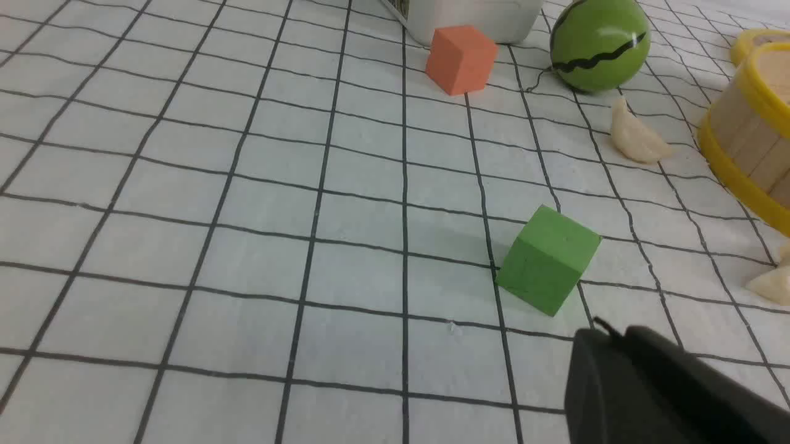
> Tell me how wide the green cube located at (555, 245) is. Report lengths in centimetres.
3.4 centimetres
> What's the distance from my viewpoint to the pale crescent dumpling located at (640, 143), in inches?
15.9 inches
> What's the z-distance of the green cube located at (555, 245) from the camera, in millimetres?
270 millimetres
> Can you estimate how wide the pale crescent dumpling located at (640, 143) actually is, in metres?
0.025 metres
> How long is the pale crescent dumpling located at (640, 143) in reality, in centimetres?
4.7 centimetres
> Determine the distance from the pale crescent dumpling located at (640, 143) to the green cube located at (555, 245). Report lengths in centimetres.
17.9 centimetres
